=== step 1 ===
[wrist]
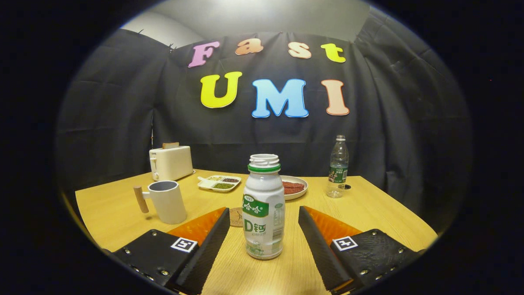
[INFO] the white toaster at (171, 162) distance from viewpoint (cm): 55.5
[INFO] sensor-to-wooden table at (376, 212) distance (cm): 25.3
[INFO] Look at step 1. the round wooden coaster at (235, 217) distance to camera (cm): 30.9
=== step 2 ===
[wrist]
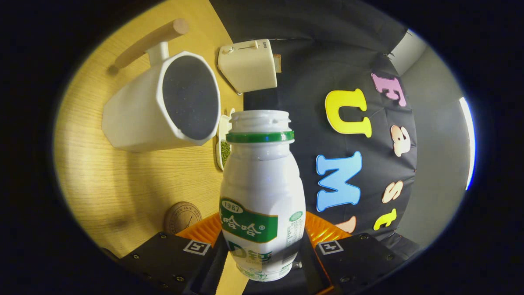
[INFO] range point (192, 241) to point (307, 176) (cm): 70.1
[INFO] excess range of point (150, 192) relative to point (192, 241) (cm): 7.1
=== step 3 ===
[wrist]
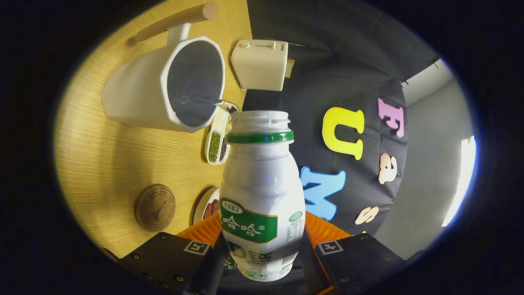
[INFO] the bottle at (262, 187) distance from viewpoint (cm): 7.2
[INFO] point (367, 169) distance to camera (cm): 73.4
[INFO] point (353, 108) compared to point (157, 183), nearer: point (157, 183)
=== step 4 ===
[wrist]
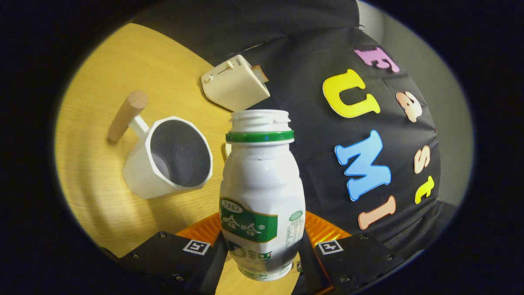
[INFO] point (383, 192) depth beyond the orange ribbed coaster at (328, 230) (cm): 47.2
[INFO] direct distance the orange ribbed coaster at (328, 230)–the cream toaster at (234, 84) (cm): 43.6
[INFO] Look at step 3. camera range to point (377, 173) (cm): 73.5
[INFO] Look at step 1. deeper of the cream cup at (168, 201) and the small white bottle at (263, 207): cream cup
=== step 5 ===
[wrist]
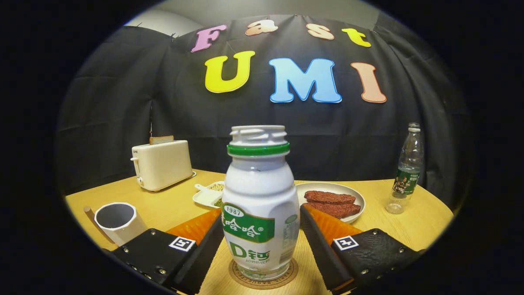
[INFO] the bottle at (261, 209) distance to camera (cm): 8.2
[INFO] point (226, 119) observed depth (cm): 71.6
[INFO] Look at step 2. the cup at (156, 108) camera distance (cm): 5.2
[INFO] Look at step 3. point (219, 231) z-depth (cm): 9.0
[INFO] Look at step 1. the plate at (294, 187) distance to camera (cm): 49.2
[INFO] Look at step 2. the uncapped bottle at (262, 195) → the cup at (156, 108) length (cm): 7.3
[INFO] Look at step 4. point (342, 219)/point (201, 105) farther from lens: point (342, 219)
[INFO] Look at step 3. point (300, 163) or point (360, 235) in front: point (360, 235)
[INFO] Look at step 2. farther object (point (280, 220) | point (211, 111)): point (211, 111)
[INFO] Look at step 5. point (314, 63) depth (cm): 58.5
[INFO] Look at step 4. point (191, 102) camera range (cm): 36.2
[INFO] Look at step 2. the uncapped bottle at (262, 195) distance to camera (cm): 7.1
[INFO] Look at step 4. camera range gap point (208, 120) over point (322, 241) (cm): 33.4
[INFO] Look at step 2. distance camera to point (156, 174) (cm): 15.6
